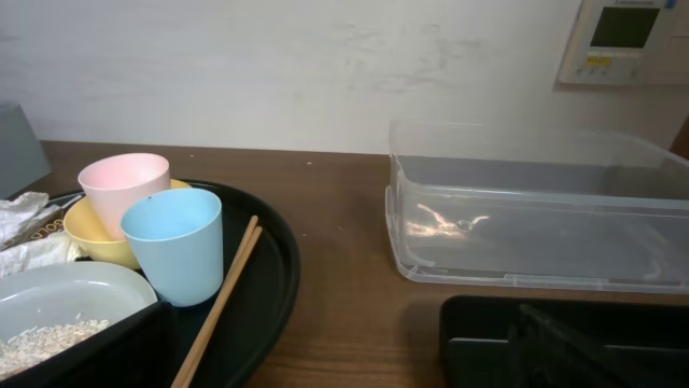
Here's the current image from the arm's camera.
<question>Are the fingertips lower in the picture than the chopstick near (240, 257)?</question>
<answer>Yes.</answer>
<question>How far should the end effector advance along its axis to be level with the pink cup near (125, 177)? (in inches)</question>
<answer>10.1 in.</answer>
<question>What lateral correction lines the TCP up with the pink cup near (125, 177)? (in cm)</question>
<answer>Left by 22.2 cm.</answer>
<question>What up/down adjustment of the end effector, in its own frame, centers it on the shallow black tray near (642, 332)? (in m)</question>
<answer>Down by 0.146 m.</answer>
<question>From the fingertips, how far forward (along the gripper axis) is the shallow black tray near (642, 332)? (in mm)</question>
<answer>136 mm.</answer>
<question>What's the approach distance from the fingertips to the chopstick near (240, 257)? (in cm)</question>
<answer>21.7 cm.</answer>
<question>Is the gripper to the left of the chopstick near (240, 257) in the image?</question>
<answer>No.</answer>
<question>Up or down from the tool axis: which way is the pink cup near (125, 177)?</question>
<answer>Down.</answer>
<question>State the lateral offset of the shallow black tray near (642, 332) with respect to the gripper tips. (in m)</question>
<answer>Right by 0.240 m.</answer>
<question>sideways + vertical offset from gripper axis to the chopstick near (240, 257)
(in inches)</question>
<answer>Left by 4.0 in / down by 5.2 in.</answer>
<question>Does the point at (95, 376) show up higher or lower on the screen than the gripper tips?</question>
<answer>Lower.</answer>
